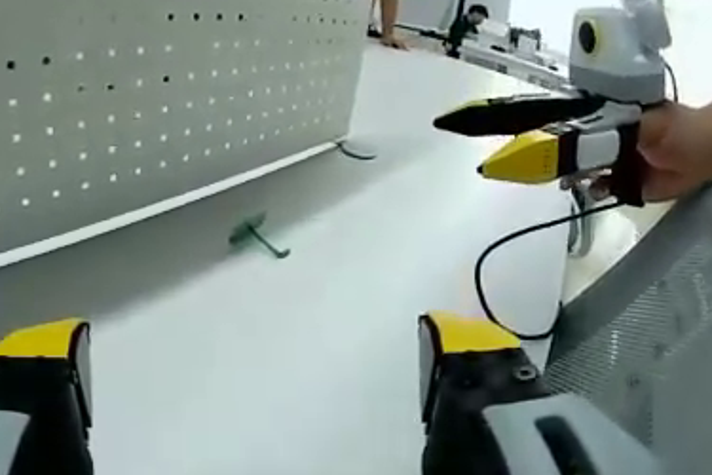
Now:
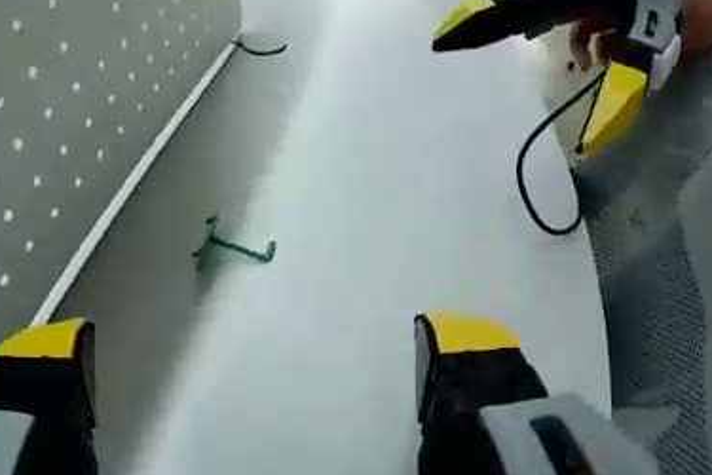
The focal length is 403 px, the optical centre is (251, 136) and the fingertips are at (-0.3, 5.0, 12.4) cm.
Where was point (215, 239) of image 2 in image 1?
[253, 231]
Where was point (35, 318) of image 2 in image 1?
[77, 233]
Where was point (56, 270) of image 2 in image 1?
[105, 214]
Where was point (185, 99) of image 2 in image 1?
[269, 163]
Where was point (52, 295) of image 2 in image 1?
[97, 225]
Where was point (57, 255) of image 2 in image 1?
[110, 206]
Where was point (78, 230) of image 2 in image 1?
[132, 201]
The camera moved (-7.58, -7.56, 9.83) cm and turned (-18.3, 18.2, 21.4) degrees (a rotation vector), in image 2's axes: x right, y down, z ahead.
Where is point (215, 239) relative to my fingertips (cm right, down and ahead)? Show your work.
Match in image 1: (253, 231)
Lens distortion: small
Without the rotation = (253, 231) rotated by (18.3, -18.2, -21.4) degrees = (136, 121)
Shift in y = 121 - 239 = -118 px
Pixels from centre = 121 - 136 = -15 px
Depth = (focal length · move down - pixels from centre · move ahead) / shift = (403 · (-7.56) - (-15) · 9.83) / (-118) = (-3046.68 - (-147.45)) / (-118) = -2899.23 / (-118) = 24.6 cm
Right of the camera ≈ -2.2 cm
Down from the camera ≈ 6.5 cm
From the fingertips = (right, down, depth) - fingertips = (-2.2, 6.5, 24.6) - (-0.3, 5.0, 12.4) = (-1.9, 1.5, 12.2) cm
Between the fingers? no
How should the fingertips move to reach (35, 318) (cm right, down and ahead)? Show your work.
Match in image 1: (77, 233)
Lens distortion: too large to triangulate
Depth ≈ 19.7 cm
Right of the camera ≈ -12.9 cm
Down from the camera ≈ 10.8 cm
From the fingertips = (right, down, depth) - fingertips = (-12.9, 10.8, 19.7) - (-0.3, 5.0, 12.4) = (-12.6, 5.8, 7.3) cm
Between the fingers? no
